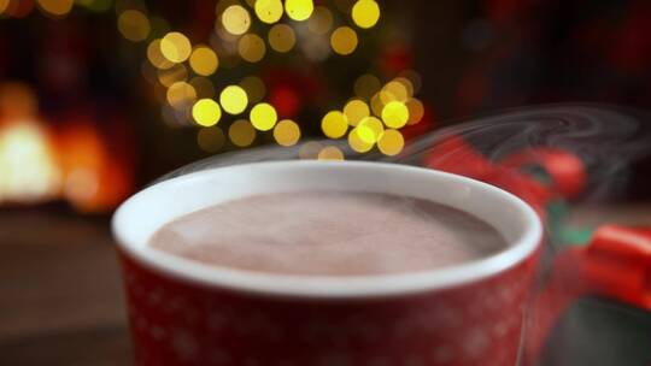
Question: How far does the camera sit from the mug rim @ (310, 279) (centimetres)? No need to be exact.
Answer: around 23 centimetres

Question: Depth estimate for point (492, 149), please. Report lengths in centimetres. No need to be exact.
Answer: around 34 centimetres

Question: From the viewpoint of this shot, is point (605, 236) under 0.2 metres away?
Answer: no

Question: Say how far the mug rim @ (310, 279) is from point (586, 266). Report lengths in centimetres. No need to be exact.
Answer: around 12 centimetres

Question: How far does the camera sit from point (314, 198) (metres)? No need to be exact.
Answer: around 0.31 metres

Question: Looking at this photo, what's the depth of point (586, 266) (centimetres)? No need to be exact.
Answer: around 32 centimetres

